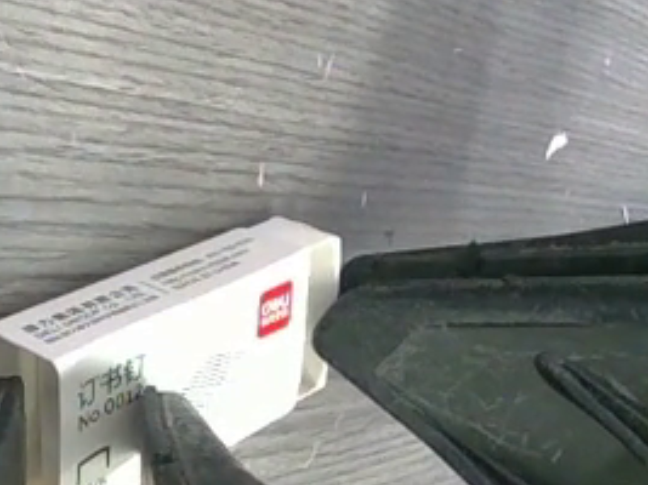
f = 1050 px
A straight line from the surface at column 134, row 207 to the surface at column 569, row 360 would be seven centimetres long.
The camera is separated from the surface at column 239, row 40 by seventeen centimetres.
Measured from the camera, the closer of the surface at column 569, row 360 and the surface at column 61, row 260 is the surface at column 61, row 260.
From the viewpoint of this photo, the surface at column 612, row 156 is thirty-one centimetres away.
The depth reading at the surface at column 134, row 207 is sixteen centimetres.
